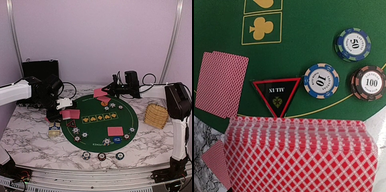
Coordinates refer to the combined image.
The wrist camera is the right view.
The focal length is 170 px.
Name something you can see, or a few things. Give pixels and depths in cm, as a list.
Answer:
- outer card (215, 162): 24.4 cm
- red-rimmed black triangle (277, 92): 20.0 cm

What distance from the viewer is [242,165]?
6.3 centimetres

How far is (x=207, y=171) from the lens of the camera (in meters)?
0.251

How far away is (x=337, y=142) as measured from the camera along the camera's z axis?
0.176 ft

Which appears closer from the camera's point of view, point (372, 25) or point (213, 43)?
point (372, 25)

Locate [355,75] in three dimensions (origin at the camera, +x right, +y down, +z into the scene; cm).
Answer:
(7.4, -2.4, 18.0)

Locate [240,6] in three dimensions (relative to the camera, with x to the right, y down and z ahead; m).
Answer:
(-0.071, -0.129, 0.211)

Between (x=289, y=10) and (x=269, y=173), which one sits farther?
(x=289, y=10)

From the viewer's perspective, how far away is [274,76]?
0.687 feet

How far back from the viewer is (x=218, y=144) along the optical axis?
0.782ft

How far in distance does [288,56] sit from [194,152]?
229 millimetres

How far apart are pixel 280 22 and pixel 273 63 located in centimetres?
5.6

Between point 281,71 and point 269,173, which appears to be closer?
point 269,173

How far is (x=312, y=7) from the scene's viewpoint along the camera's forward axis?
19.3cm

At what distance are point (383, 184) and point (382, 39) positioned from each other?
0.204 metres

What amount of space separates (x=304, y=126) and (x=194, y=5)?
29.0 cm

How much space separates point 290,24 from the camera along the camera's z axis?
200mm

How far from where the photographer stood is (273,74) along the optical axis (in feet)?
0.688
